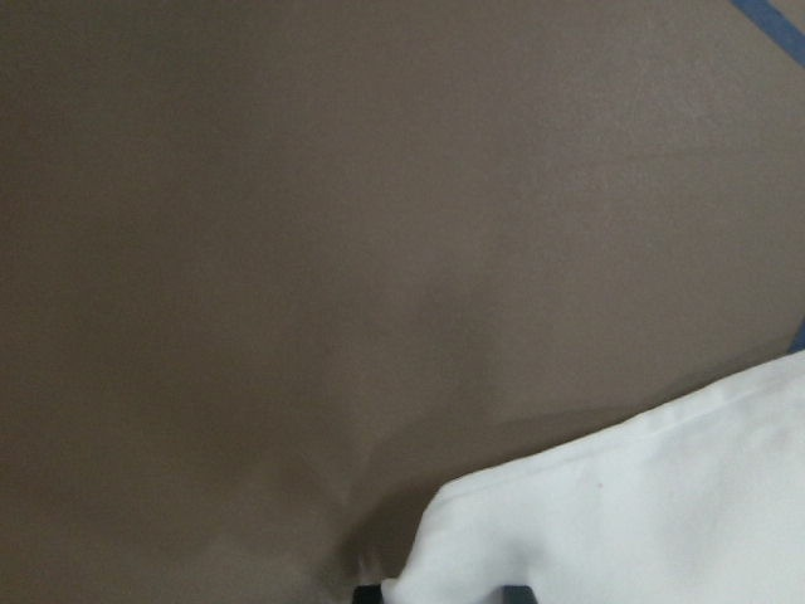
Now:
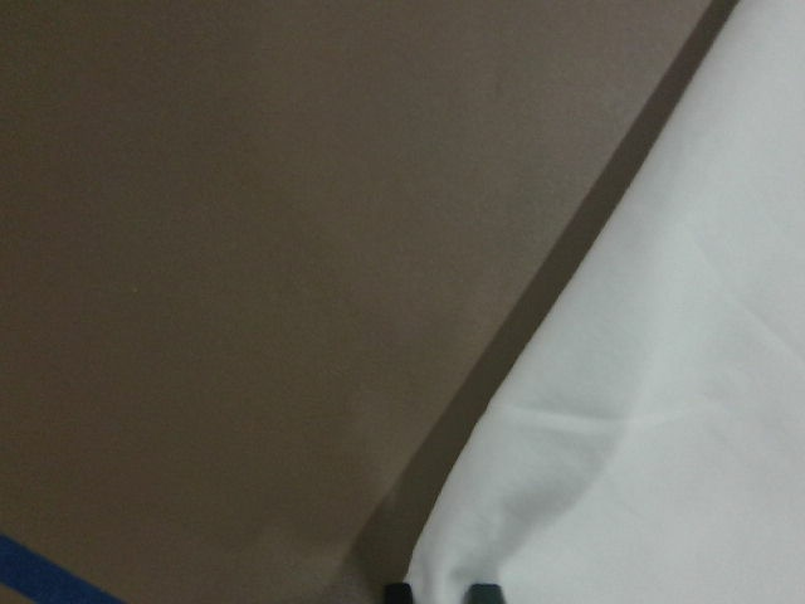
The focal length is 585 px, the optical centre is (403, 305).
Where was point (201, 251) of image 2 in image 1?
out of view
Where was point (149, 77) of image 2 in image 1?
out of view
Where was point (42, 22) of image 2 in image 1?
out of view
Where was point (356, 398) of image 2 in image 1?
out of view
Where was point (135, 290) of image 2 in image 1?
out of view
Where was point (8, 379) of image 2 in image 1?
out of view
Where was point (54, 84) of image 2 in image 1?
out of view
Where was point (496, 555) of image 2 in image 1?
out of view
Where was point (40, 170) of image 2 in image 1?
out of view
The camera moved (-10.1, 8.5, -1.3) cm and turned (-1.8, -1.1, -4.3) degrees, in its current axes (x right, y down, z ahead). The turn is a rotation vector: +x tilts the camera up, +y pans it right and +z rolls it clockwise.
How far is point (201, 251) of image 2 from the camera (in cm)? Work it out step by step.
In image 1: out of view, so can't triangulate
Depth by eye ≈ 14.9 cm
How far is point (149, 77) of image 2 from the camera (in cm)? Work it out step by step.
In image 1: out of view, so can't triangulate
Depth by eye ≈ 14.4 cm
